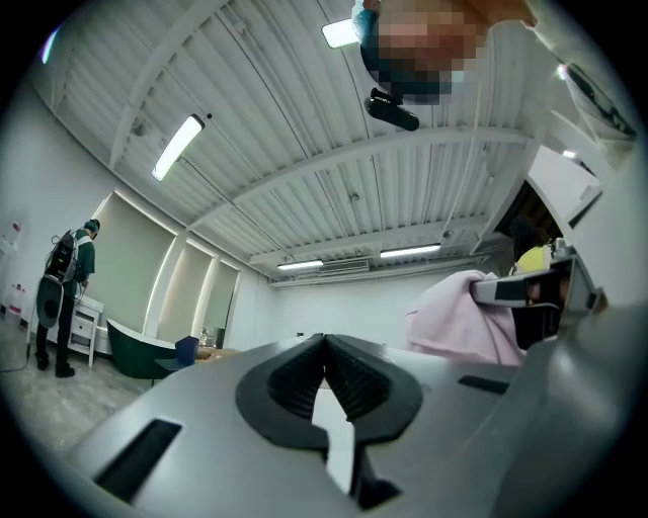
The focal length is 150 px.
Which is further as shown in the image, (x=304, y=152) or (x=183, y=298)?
(x=183, y=298)

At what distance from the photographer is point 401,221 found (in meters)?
2.577

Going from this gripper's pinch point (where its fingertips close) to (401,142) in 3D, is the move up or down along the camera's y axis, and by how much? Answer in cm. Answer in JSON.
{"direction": "up", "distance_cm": 123.0}

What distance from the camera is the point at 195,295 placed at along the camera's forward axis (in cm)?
280.8

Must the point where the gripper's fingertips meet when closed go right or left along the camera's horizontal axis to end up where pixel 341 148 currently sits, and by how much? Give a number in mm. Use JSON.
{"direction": "right", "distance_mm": 206}

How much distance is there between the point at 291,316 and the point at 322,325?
43.46 inches

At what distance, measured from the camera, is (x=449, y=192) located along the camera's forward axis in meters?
1.888

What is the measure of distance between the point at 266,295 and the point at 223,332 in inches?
69.94

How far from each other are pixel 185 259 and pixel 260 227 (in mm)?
1927

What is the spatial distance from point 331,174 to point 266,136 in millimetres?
921

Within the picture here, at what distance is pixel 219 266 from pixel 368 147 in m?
4.014

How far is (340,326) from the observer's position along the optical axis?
3.947 m

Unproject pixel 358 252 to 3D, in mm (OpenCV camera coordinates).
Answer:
(883, -162, 3633)

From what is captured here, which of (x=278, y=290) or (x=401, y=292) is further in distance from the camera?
(x=278, y=290)

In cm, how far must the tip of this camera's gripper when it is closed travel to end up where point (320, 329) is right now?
445.6

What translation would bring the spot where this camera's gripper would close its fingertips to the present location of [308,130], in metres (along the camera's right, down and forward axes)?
(-0.158, -1.439, 1.237)

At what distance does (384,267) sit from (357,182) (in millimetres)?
2878

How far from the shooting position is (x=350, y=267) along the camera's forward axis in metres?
3.738

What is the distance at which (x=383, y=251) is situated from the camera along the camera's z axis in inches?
114.15

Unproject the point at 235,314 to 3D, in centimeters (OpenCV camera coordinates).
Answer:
(-230.8, 146.7, 362.2)

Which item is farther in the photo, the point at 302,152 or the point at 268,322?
the point at 268,322

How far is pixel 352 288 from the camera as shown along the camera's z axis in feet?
14.020

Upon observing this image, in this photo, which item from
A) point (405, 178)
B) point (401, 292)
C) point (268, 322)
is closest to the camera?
point (405, 178)

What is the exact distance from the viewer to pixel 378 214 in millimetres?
2492

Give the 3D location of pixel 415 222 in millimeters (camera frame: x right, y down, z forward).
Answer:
(1747, -696, 2569)

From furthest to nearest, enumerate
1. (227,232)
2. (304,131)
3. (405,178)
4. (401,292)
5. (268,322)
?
1. (268,322)
2. (401,292)
3. (227,232)
4. (405,178)
5. (304,131)

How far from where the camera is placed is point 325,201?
2294 mm
